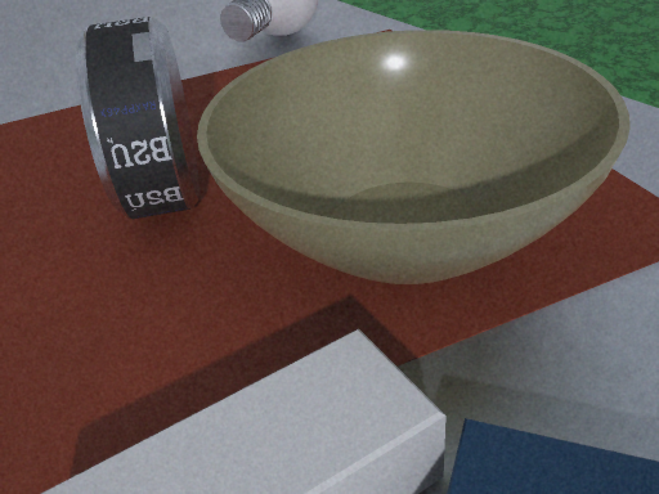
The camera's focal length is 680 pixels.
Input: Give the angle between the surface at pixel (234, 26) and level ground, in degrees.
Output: 90 deg
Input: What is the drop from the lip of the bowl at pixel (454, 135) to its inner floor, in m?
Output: 0.055 m
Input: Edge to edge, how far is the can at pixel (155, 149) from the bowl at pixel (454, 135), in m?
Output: 0.013 m
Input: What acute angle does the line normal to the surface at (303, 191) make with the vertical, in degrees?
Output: 46 deg
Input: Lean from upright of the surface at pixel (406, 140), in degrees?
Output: 44 deg
